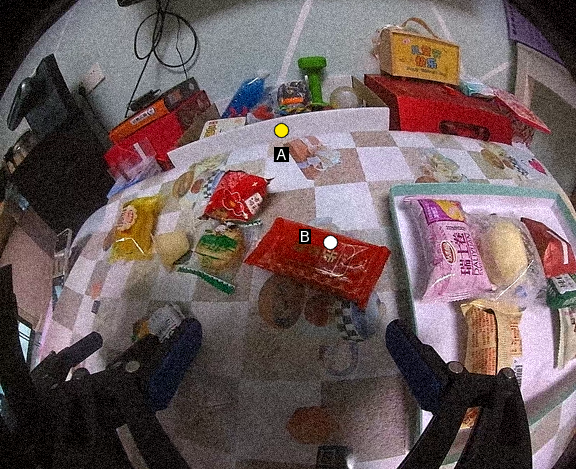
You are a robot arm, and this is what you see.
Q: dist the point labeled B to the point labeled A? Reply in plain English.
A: Taking depth into account, the point labeled B and the point labeled A are 23 cm apart.
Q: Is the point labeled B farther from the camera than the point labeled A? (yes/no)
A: No.
